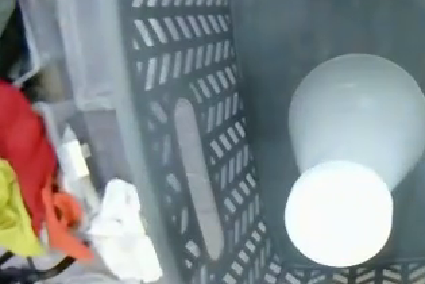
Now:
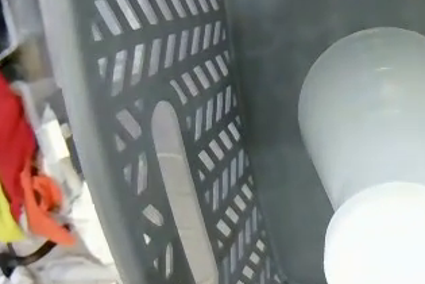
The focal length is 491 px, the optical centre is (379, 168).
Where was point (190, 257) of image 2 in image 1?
[201, 222]
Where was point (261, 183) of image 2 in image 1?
[262, 174]
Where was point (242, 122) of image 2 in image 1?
[247, 122]
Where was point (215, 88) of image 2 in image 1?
[224, 93]
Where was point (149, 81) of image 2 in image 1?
[173, 82]
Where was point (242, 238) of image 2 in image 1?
[245, 217]
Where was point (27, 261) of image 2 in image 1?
[46, 276]
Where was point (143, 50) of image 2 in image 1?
[169, 59]
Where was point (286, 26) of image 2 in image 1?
[282, 43]
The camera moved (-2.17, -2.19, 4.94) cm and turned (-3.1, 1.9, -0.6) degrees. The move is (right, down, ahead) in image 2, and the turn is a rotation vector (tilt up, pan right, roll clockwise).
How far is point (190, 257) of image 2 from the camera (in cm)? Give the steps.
In image 1: (201, 222)
Lens distortion: too large to triangulate
Depth ≈ 18.1 cm
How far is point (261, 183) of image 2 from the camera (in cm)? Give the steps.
In image 1: (262, 174)
Lens distortion: small
With the camera's turn undone = (262, 174) rotated by (3.1, -1.9, 0.6) degrees = (245, 146)
Disparity in y = 146 - 183 = -37 px
Pixels from centre = 146 - 168 = -22 px
Depth = (focal length * move down - pixels from centre * move ahead) / disparity = (491 * (-2.19) - (-22) * 4.94) / (-37) = (-1075.29 - (-108.68)) / (-37) = -966.61 / (-37) = 26.1 cm
